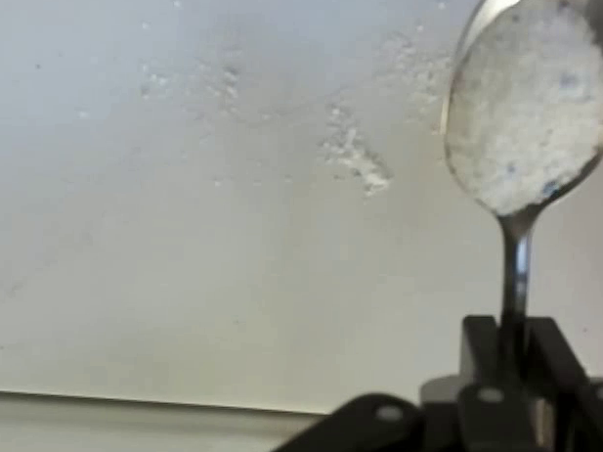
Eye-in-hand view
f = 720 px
Question: Would you mind estimating how wide the white powder @ (525, 125) is?
1: 4.2 cm 2: 11.2 cm 3: 6.9 cm
Answer: 1: 4.2 cm

